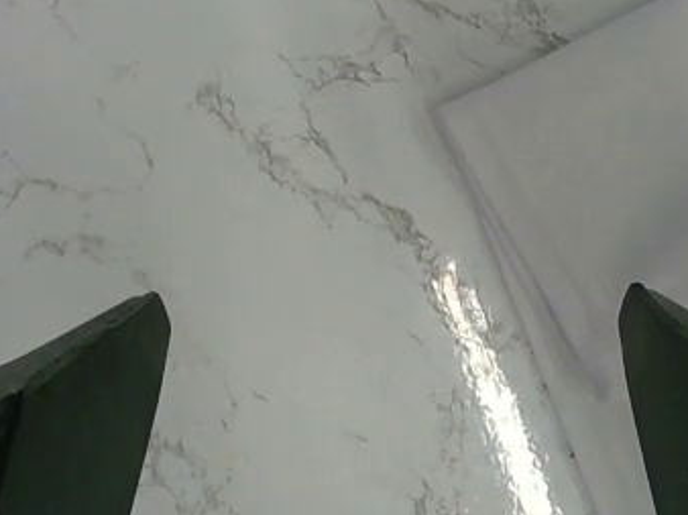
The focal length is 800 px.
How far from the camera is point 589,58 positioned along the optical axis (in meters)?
0.297

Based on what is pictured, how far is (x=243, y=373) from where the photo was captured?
35.3 centimetres

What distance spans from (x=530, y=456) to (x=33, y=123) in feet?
0.852

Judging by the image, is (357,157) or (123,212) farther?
(123,212)

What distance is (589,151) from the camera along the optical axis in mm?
304

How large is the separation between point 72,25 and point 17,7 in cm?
2.8

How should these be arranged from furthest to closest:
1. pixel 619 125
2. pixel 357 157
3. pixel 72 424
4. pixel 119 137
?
1. pixel 119 137
2. pixel 357 157
3. pixel 619 125
4. pixel 72 424

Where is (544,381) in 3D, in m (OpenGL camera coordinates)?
(0.082, -0.050, -0.323)

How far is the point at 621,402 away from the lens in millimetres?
316

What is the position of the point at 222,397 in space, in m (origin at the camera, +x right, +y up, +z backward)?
(-0.052, -0.061, -0.357)

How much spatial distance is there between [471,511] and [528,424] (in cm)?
4.5

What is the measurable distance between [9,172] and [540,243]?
23.7 centimetres

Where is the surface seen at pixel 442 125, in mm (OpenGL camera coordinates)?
(40, 53, -318)

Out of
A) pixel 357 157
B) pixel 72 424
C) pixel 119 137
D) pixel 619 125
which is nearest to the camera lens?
pixel 72 424

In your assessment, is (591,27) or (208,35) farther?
(208,35)

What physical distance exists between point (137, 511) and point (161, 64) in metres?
0.201

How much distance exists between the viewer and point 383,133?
1.068 feet

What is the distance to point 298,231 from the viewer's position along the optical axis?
339 mm

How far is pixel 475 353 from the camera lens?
0.328m

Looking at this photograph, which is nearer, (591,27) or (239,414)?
(591,27)

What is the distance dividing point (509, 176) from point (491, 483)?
0.419ft

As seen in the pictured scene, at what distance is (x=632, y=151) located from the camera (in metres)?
0.301

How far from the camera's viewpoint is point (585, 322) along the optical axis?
0.316 m
